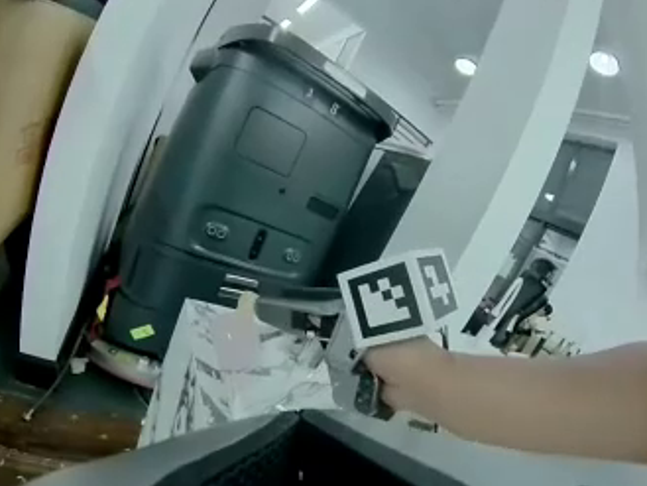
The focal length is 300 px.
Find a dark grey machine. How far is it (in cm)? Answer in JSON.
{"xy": [276, 134], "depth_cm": 68.0}
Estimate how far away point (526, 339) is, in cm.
395.8
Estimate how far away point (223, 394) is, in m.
0.299
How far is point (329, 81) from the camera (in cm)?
63.4
